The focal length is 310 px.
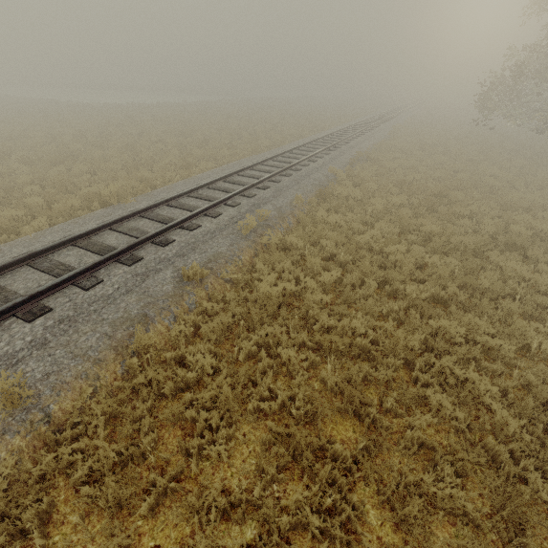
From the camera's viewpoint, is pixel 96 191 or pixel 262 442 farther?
pixel 96 191

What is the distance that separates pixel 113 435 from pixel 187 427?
1.07 meters

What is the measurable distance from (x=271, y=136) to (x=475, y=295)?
21039 millimetres

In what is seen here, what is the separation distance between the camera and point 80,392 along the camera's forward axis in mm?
4814

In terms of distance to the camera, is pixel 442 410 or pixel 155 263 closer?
pixel 442 410

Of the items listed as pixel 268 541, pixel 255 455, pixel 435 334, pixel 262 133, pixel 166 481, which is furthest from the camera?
pixel 262 133

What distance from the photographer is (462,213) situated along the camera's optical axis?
1119 cm

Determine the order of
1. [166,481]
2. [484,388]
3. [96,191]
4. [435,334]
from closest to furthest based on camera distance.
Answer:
[166,481] < [484,388] < [435,334] < [96,191]

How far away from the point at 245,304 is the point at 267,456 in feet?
10.3

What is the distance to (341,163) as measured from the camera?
54.8 feet

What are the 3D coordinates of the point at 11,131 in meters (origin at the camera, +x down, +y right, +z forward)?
(-9.38, -17.17, 20.36)

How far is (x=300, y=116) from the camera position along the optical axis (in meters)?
33.0

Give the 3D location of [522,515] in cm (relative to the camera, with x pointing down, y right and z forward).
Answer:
(284, 293, 357)

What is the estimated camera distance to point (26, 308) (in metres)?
5.75

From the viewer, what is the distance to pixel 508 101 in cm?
2180

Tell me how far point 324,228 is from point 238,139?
54.6 feet

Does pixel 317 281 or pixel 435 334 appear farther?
pixel 317 281

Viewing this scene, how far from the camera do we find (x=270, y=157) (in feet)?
51.2

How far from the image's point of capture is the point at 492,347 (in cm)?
600

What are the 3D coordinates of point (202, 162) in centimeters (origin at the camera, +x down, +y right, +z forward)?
(-606, -385, 1651)

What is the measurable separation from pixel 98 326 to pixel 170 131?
68.2ft

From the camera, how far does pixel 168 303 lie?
640cm
